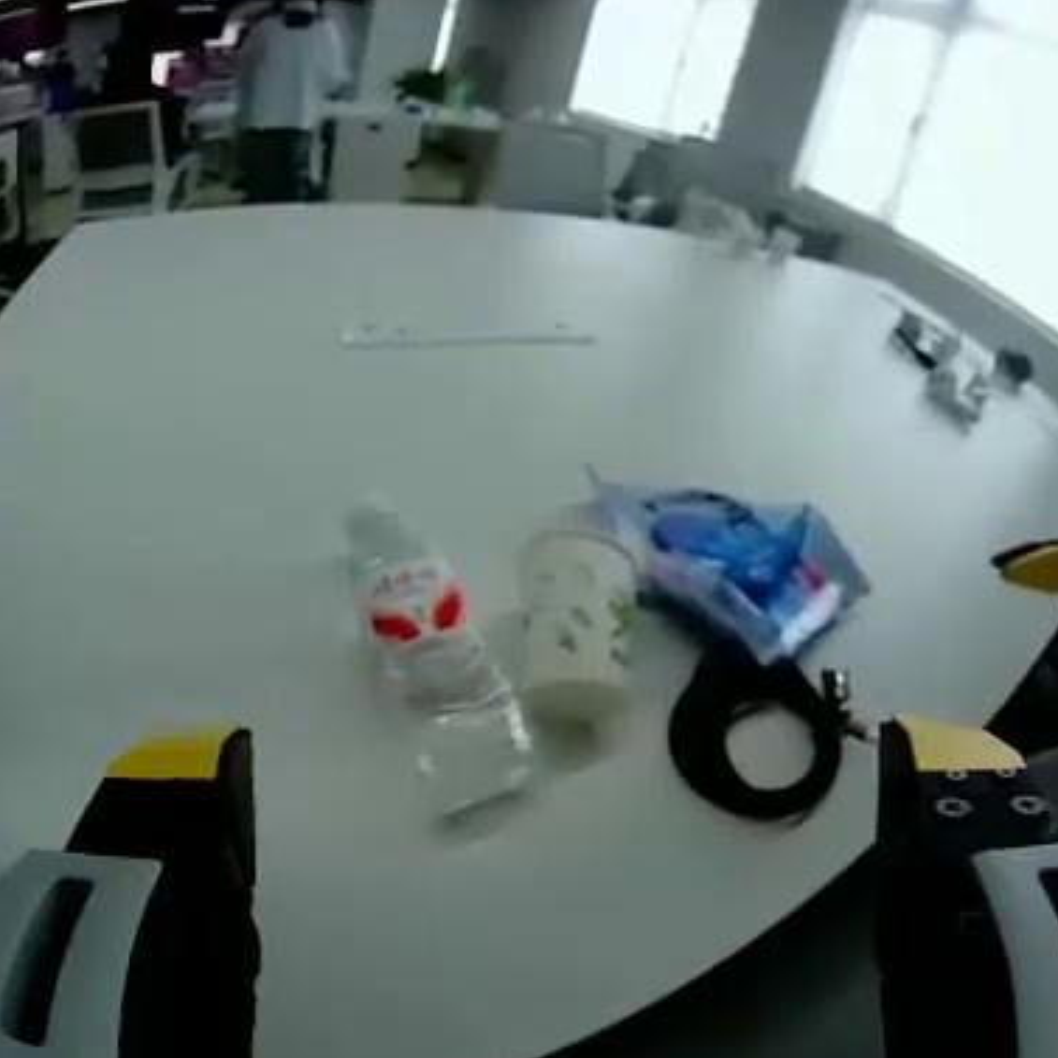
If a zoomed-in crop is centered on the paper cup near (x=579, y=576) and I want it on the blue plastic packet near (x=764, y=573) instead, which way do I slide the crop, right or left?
right

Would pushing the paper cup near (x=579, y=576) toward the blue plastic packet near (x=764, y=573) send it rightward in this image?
yes

